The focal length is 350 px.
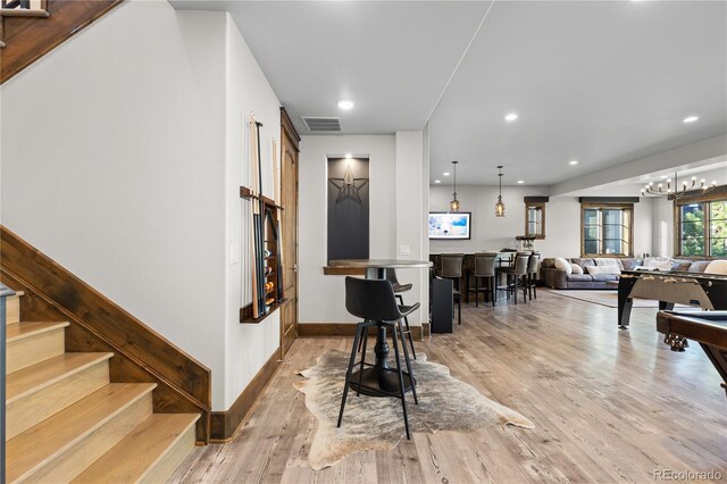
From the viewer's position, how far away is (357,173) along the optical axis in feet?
15.5

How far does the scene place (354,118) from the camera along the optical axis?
398 cm

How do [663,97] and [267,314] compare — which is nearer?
[267,314]

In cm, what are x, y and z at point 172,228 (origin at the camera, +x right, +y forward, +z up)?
(-118, 215, 8)

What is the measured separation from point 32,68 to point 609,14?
3.84 meters

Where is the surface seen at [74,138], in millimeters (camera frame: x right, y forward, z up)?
(-1771, 2143, 637)

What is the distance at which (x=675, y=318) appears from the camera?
6.54 ft

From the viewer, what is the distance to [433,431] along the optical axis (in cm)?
225

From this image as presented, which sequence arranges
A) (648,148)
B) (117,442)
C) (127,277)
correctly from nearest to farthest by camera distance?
(117,442) → (127,277) → (648,148)

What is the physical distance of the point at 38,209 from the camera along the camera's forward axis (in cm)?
214

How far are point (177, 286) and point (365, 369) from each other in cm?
175

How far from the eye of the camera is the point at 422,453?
2016mm

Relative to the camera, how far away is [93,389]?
77.8 inches

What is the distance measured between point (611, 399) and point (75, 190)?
404cm

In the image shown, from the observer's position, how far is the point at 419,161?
4406mm

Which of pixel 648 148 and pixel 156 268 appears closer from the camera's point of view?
pixel 156 268

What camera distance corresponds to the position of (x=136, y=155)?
2.16m

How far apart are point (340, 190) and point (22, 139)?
3.15 meters

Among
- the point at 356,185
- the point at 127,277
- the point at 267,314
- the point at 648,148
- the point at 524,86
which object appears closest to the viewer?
the point at 127,277

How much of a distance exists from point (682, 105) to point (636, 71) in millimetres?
1437

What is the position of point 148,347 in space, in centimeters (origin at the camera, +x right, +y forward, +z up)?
(-130, 211, -63)

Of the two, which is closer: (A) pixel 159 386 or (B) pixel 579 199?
(A) pixel 159 386

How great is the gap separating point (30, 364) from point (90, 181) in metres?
1.07
